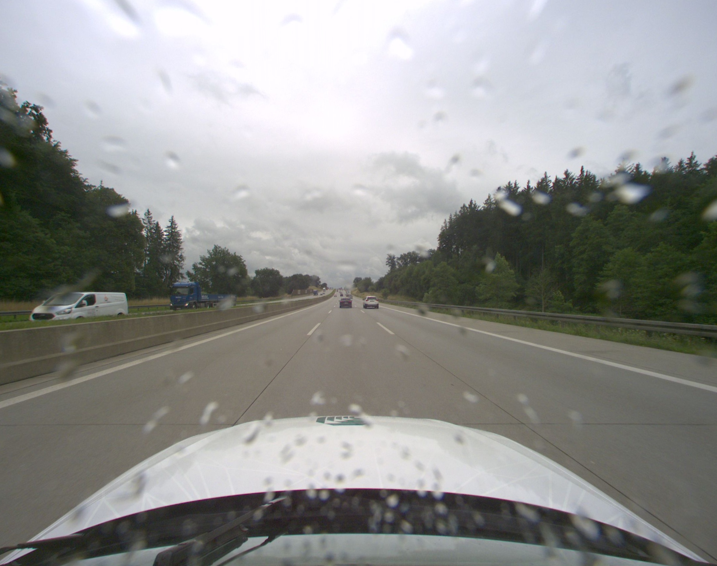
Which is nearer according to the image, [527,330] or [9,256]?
[527,330]

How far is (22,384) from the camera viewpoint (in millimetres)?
5439

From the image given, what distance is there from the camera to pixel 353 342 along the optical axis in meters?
10.6

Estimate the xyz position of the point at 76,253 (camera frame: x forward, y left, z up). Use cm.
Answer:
(4191, 3939, 412)

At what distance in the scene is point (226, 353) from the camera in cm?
859

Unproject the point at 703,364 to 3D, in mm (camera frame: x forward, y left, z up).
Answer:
(7341, -7427, -1758)

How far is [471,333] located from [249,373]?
386 inches

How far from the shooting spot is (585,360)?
25.5 feet

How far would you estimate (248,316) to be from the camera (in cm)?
2086

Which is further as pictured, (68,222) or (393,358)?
(68,222)

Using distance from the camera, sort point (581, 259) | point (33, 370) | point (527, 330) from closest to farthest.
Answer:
point (33, 370), point (527, 330), point (581, 259)

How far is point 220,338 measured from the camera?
11641mm

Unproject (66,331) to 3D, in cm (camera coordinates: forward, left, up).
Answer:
(696, 686, -113)

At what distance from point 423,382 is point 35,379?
25.0ft

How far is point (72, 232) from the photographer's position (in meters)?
41.7

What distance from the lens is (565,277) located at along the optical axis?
70307 mm

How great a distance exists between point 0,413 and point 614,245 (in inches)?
2773

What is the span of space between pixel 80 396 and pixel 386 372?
5.25 metres

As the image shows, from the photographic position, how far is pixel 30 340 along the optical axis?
6.08m

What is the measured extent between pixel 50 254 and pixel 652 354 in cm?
5450

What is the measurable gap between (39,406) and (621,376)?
9722mm

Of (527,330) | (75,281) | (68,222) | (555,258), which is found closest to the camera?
(527,330)

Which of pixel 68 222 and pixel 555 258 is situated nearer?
pixel 68 222
